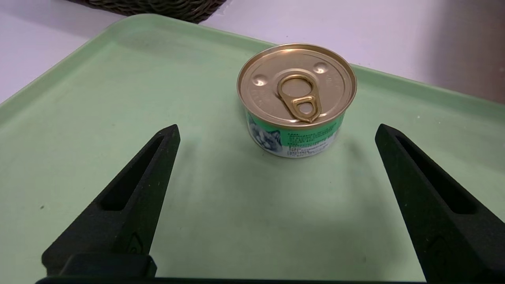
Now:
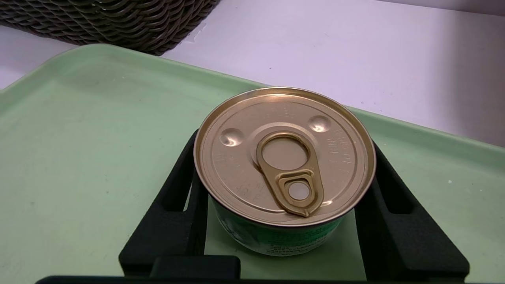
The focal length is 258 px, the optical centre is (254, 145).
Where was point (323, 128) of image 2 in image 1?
[323, 70]
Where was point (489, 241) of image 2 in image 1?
[439, 154]
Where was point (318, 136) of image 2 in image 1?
[319, 75]
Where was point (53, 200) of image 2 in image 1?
[128, 125]
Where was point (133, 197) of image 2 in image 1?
[186, 124]
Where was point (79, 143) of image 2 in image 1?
[140, 88]
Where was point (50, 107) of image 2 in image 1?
[114, 62]
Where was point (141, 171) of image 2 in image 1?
[190, 108]
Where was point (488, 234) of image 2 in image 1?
[440, 150]
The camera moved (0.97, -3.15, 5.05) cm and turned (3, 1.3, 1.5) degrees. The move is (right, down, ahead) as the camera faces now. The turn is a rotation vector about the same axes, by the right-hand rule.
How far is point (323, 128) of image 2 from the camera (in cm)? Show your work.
Match in image 1: (323, 70)
Lens distortion: small
With the camera's turn undone = (323, 70) rotated by (-3, -1.3, -1.5) degrees = (314, 83)
Parallax in y = 83 - 128 = -45 px
Pixels from centre = 83 - 145 = -62 px
Depth = (focal length * move down - pixels from centre * move ahead) / parallax = (258 * (-3.15) - (-62) * 5.05) / (-45) = (-812.7 - (-313.1)) / (-45) = -499.6 / (-45) = 11.1 cm
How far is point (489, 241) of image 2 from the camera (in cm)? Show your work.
Match in image 1: (439, 154)
Lens distortion: small
With the camera's turn undone = (439, 154) rotated by (-3, -1.3, -1.5) degrees = (431, 163)
Parallax in y = 163 - 241 = -78 px
Pixels from centre = 163 - 145 = 18 px
Depth = (focal length * move down - pixels from centre * move ahead) / parallax = (258 * (-3.15) - 18 * 5.05) / (-78) = (-812.7 - 90.9) / (-78) = -903.6 / (-78) = 11.6 cm
